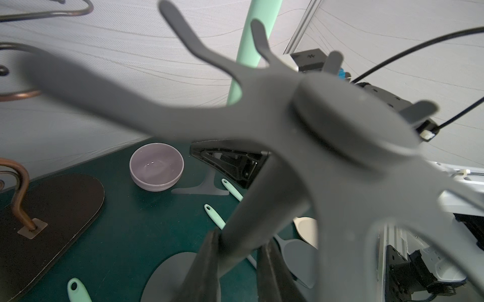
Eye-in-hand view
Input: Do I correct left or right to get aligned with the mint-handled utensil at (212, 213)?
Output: left
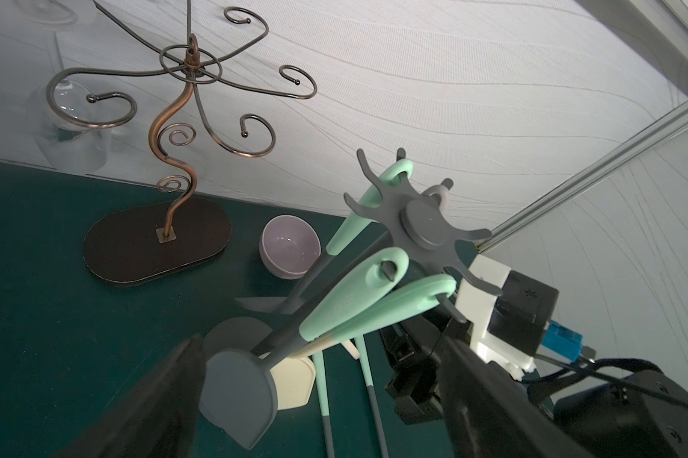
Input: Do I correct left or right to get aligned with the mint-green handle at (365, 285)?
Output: right
